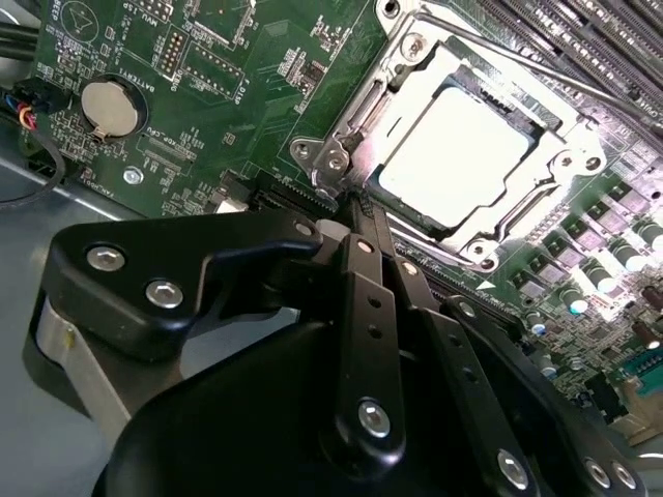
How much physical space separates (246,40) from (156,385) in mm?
115

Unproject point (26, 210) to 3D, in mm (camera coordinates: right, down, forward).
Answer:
(-114, -13, 152)

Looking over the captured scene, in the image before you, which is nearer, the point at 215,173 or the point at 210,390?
the point at 210,390

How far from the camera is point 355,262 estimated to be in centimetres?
11.1

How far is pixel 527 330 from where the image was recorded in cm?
19.3

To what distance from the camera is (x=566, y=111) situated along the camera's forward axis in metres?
0.143

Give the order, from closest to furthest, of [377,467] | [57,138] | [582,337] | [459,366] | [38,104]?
1. [377,467]
2. [459,366]
3. [38,104]
4. [57,138]
5. [582,337]

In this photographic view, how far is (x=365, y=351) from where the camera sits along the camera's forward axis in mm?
78

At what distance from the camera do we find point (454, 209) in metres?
0.160

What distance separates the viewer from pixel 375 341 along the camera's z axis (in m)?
0.082

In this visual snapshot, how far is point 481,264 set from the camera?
18.1 cm

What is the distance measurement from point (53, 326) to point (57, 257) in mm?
15

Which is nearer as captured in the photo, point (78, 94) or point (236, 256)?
point (236, 256)

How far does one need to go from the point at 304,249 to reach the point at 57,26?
11.7cm

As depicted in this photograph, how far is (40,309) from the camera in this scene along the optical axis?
0.251 ft

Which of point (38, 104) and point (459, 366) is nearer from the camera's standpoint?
point (459, 366)

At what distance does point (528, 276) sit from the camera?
7.05 inches

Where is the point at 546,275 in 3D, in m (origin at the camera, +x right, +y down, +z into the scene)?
(0.093, 0.013, 0.175)

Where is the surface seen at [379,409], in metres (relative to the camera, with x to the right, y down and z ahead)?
(0.008, 0.027, 0.067)

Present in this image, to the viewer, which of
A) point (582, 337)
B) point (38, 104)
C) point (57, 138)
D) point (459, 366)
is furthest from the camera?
point (582, 337)

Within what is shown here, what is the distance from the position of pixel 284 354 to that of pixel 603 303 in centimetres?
17.7

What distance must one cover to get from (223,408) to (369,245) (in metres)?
0.072

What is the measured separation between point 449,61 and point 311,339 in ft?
0.331
